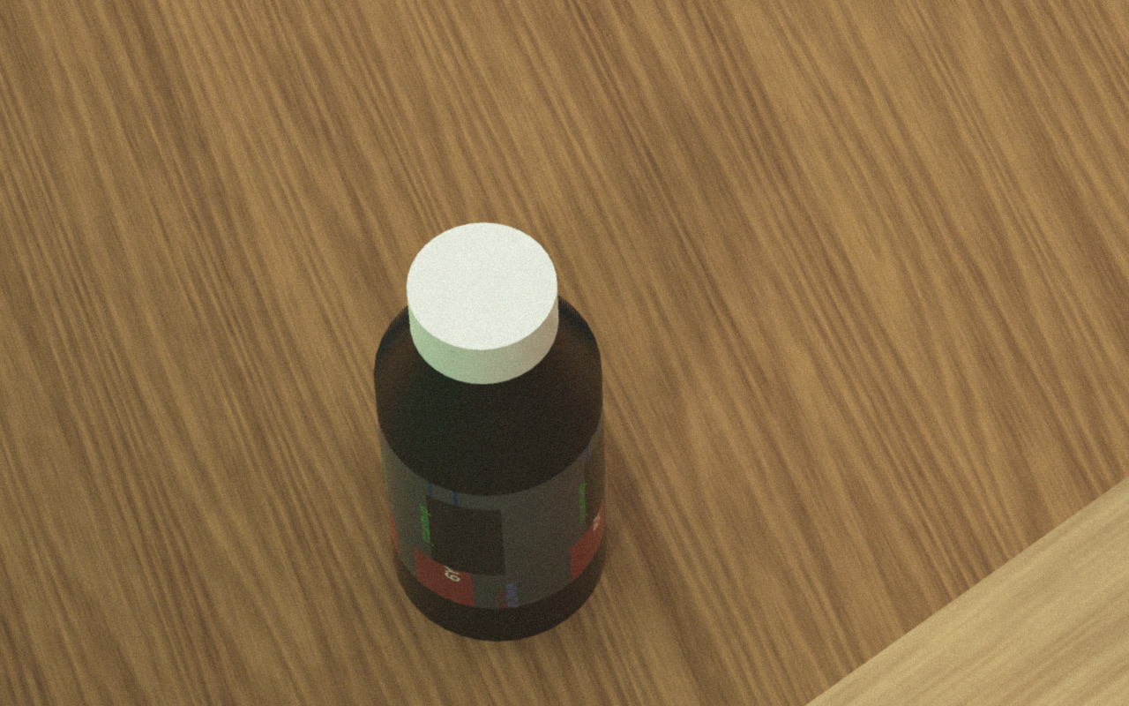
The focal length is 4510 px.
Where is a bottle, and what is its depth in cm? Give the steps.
Pixel: (492, 439)
Opposite edges: (380, 441), (603, 422)
Apparent span = √((603 − 380)² + (441 − 422)²) = 224 px
Physical span ≈ 4.6 cm
Distance from the camera = focal length × physical span ÷ apparent span = 4510 × 4.6 ÷ 224 = 92.6 cm
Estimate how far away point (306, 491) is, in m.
1.00
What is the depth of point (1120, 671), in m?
0.57
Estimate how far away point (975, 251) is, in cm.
102.7
